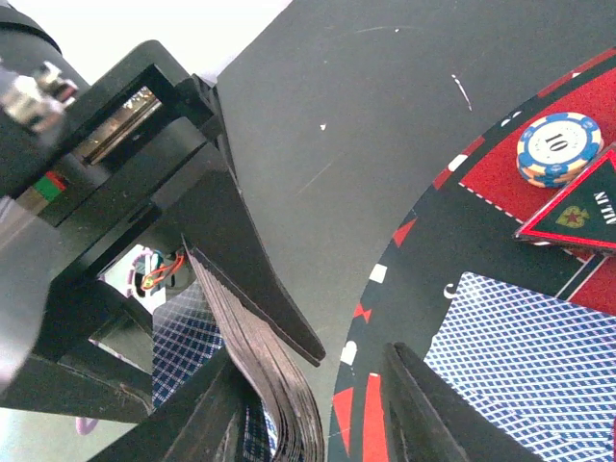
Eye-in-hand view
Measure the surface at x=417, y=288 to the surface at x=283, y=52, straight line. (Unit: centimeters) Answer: 35.3 centimeters
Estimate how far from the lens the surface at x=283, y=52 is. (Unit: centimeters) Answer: 46.3 centimeters
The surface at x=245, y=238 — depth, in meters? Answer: 0.101 meters
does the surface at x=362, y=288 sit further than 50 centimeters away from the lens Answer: no
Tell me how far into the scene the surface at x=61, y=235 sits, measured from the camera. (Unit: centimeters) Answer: 8.7 centimeters
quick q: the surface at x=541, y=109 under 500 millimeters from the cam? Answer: yes
